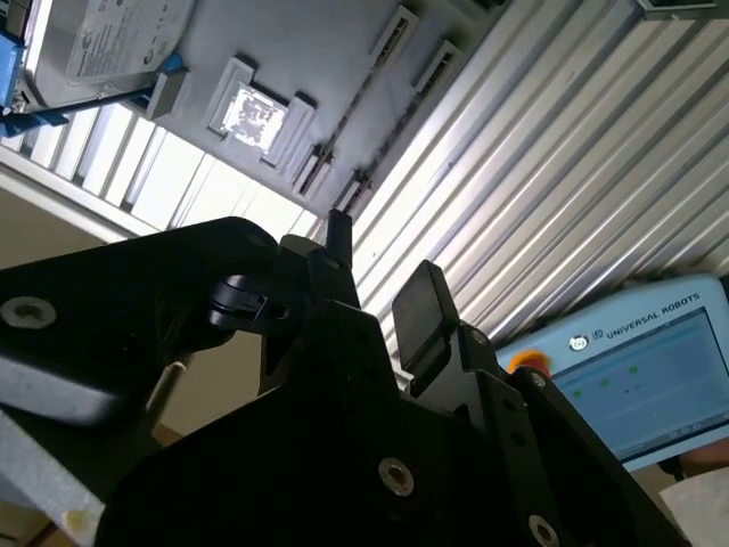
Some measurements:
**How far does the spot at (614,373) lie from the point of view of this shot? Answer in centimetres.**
42 centimetres from the camera.

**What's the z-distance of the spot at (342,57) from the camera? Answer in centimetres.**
Looks like 31 centimetres.

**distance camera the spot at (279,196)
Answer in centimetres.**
The depth is 36 centimetres.

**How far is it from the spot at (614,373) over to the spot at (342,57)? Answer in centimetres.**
It comes to 37 centimetres.

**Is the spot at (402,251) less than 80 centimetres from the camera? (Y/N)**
Y

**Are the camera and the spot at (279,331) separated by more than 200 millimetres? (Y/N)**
N

